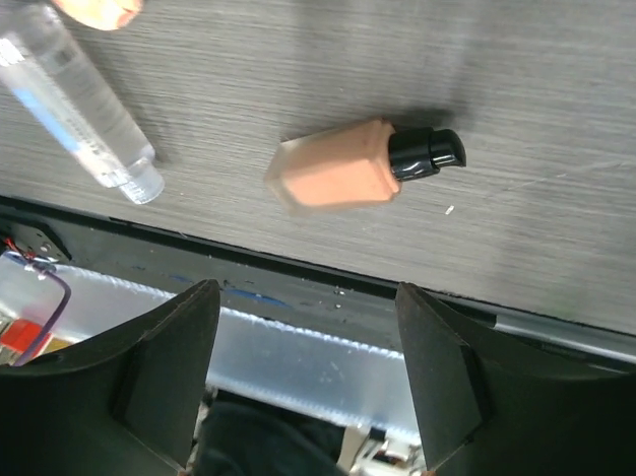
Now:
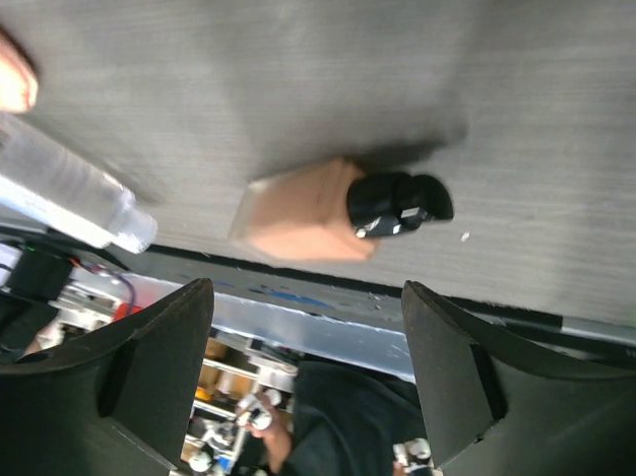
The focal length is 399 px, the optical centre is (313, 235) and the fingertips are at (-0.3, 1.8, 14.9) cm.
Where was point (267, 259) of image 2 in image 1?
[256, 237]
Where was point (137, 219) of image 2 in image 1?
[148, 174]
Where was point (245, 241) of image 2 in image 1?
[281, 183]
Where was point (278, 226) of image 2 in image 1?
[321, 166]
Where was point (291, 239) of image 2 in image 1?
[331, 176]
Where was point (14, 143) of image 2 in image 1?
[78, 62]
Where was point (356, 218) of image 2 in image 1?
[395, 160]
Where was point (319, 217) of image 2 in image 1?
[366, 154]
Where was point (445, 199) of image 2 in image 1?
[462, 151]
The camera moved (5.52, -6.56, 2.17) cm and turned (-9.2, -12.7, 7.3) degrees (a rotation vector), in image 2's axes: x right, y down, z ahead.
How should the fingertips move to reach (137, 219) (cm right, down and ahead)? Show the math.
Match in image 1: (148, 174)
Lens distortion: small
With the camera's turn undone = (148, 174) rotated by (9.2, 12.7, -7.3) degrees = (231, 128)
Disparity in x = 231 − 137 = 94 px
Pixels from centre = 231 − 313 = -82 px
Depth = (focal length × move right − pixels from centre × move ahead) / disparity = (399 × 5.52 − (-82) × 2.17) / 94 = (2202.48 − (-177.94)) / 94 = 2380.42 / 94 = 25.3 cm
Right of the camera = (x − centre x) × depth / focal length = (137 − 313) × 25.3 / 399 = -11.2 cm
Down from the camera = (y − centre y) × depth / focal length = (219 − 235) × 25.3 / 399 = -1.0 cm
From the fingertips = (right, down, depth) − fingertips = (-11.2, -1.0, 25.3) − (-0.3, 1.8, 14.9) = (-10.9, -2.8, 10.4) cm
Between the fingers? no
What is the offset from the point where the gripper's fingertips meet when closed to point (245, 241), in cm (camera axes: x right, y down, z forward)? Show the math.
Match in image 1: (281, 183)
Lens distortion: small
With the camera's turn undone = (281, 183) rotated by (9.2, 12.7, -7.3) degrees = (359, 114)
Disparity in y = 114 − 241 = -127 px
Pixels from centre = 114 − 235 = -121 px
Depth = (focal length × move down − pixels from centre × move ahead) / disparity = (399 × (-6.56) − (-121) × 2.17) / (-127) = (-2617.44 − (-262.57)) / (-127) = -2354.87 / (-127) = 18.5 cm
Right of the camera = (x − centre x) × depth / focal length = (245 − 313) × 18.5 / 399 = -3.2 cm
Down from the camera = (y − centre y) × depth / focal length = (241 − 235) × 18.5 / 399 = 0.3 cm
From the fingertips = (right, down, depth) − fingertips = (-3.2, 0.3, 18.5) − (-0.3, 1.8, 14.9) = (-2.9, -1.5, 3.6) cm
Between the fingers? no
